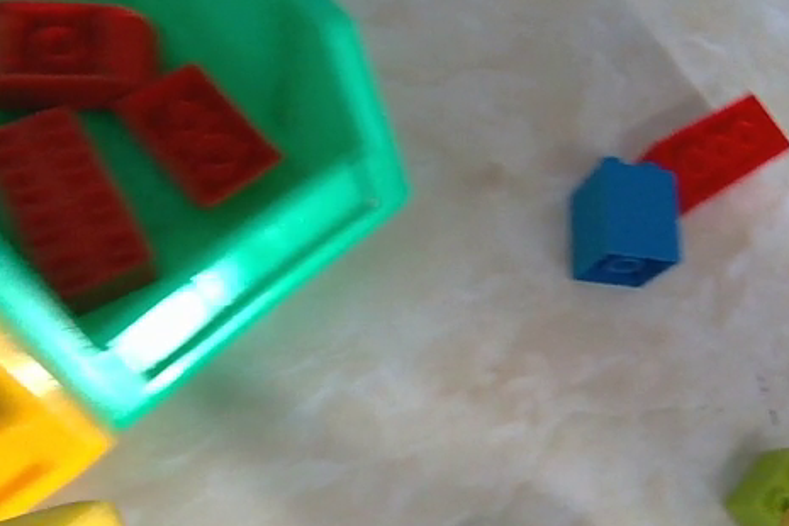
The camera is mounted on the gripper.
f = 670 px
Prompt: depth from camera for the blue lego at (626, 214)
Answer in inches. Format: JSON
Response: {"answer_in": 9.9}

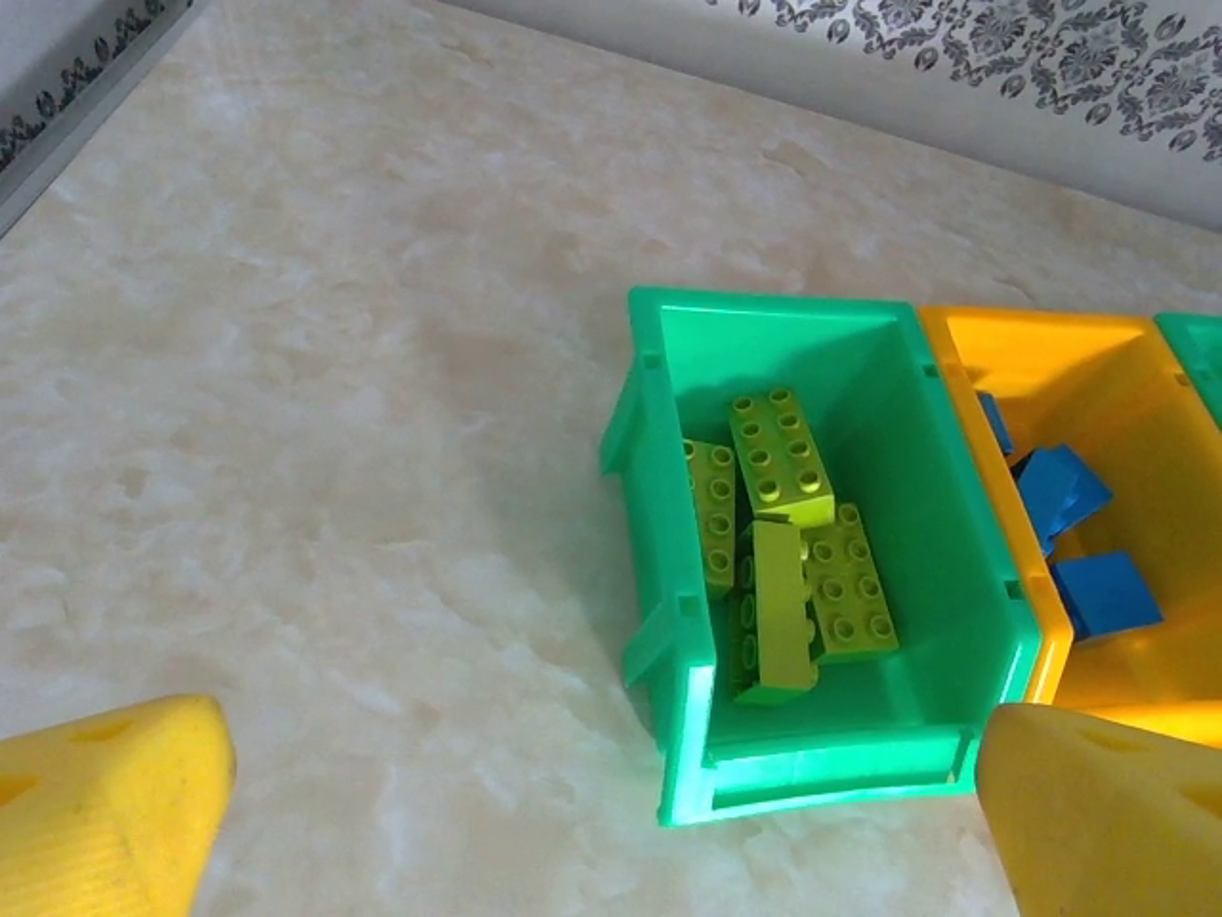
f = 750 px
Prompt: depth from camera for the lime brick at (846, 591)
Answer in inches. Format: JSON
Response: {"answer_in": 11.6}

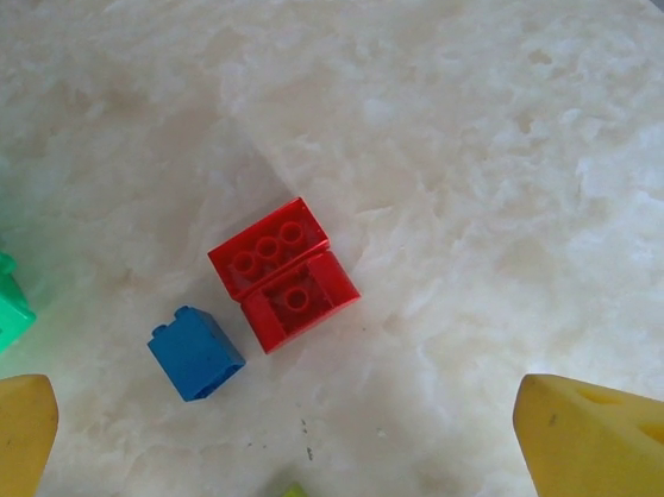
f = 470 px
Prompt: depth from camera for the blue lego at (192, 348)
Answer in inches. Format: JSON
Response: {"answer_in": 9.7}

